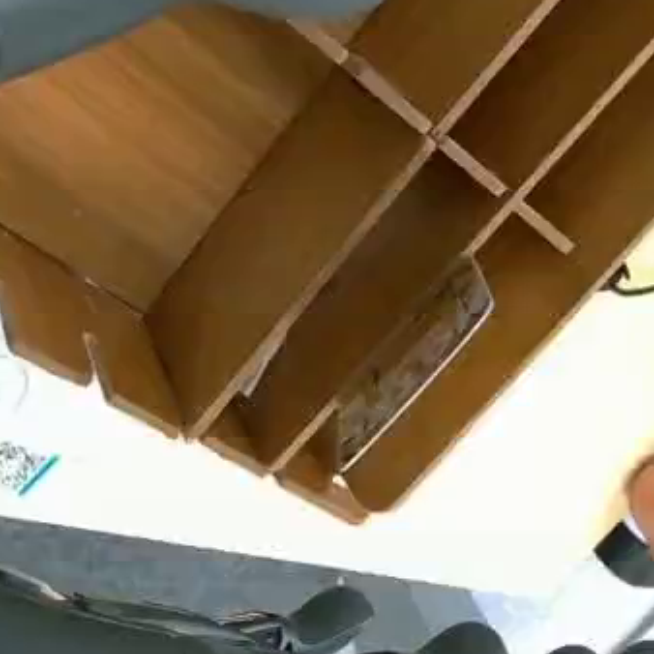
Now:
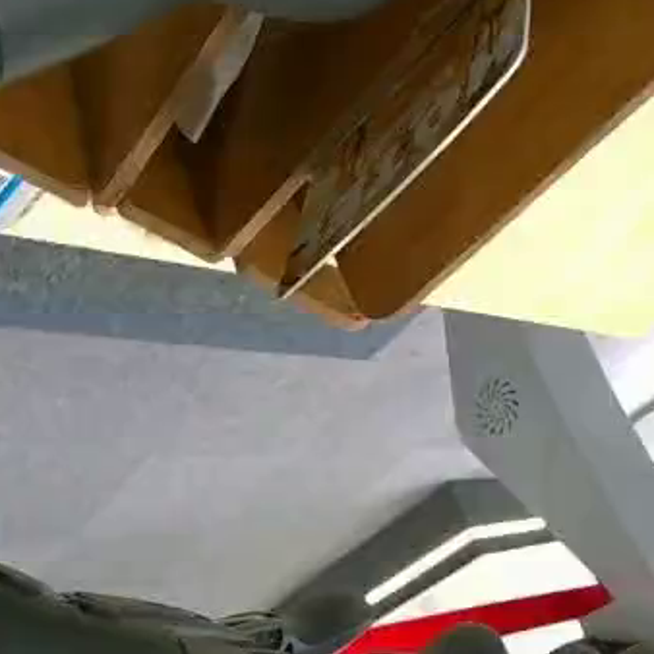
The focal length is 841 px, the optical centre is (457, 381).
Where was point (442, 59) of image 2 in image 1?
[429, 322]
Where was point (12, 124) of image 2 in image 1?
[132, 386]
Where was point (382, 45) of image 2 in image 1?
[384, 320]
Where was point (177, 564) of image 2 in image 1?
out of view
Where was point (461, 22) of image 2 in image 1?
[437, 301]
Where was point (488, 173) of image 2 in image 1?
[452, 399]
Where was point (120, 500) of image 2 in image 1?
out of view
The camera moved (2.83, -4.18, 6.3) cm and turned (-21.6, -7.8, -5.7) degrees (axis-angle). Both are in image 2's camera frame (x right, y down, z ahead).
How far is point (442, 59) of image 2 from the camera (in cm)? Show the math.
Match in image 1: (429, 322)
Lens distortion: small
Corrected for the turn = (429, 322) rotated by (21.6, 7.8, 5.7) degrees = (572, -20)
Parallax in x = 572 - 442 = 130 px
Pixels from centre = 572 - 457 = 115 px
Depth = (focal length · move right - pixels from centre · move ahead) / parallax = (841 · 2.83 - 115 · 6.3) / 130 = (2380.03 - 724.5) / 130 = 1655.53 / 130 = 12.7 cm
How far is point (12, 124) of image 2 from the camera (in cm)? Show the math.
Match in image 1: (132, 386)
Lens distortion: small
Corrected for the turn = (132, 386) rotated by (21.6, 7.8, 5.7) degrees = (256, 32)
Parallax in x = 256 - 12 = 244 px
Pixels from centre = 256 - 457 = -201 px
Depth = (focal length · move right - pixels from centre · move ahead) / parallax = (841 · 2.83 - (-201) · 6.3) / 244 = (2380.03 - (-1266.3)) / 244 = 3646.33 / 244 = 14.9 cm
